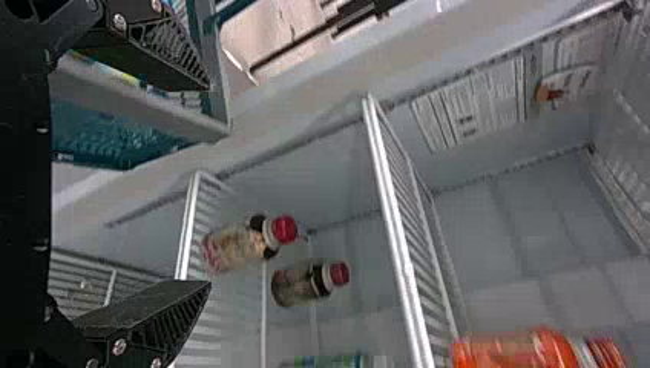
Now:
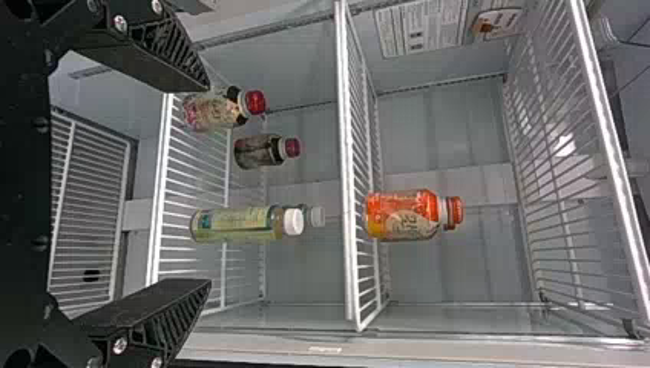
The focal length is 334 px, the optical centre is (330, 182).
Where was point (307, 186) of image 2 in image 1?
[365, 318]
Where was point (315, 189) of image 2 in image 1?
[376, 321]
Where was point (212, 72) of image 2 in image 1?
[241, 200]
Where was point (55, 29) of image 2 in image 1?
on the gripper
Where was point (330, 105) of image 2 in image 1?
[375, 215]
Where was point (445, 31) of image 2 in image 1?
[501, 108]
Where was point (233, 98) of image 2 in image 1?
[258, 228]
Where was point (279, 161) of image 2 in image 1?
[325, 294]
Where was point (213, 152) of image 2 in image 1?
[247, 292]
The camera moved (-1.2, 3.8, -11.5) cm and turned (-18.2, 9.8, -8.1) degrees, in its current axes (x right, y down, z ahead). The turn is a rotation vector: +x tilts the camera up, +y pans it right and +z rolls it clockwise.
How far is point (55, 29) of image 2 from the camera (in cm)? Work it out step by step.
Match in image 1: it moves with the camera, so can't triangulate
Estimated depth ≈ 8.8 cm
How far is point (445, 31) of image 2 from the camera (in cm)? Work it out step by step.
Match in image 1: (501, 108)
Lens distortion: small
Without the rotation = (501, 108) rotated by (18.2, -9.8, 8.1) degrees = (465, 18)
Disparity in x = 465 − 445 = 20 px
Pixels from centre = 465 − 330 = 135 px
Depth = (focal length × move right − pixels from centre × move ahead) ÷ disparity = (334 × (-1.2) − 135 × (-11.5)) ÷ 20 = (-400.8 − (-1552.5)) ÷ 20 = 1151.7 ÷ 20 = 57.6 cm
